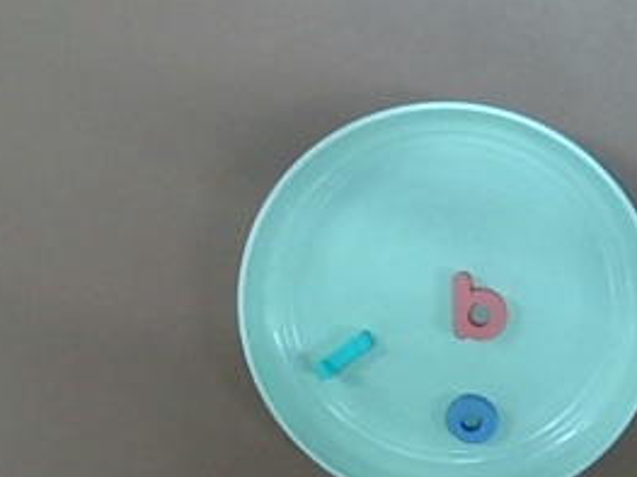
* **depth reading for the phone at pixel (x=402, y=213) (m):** Can't see any phone.
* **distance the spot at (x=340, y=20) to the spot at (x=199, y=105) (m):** 0.080
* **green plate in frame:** Yes.
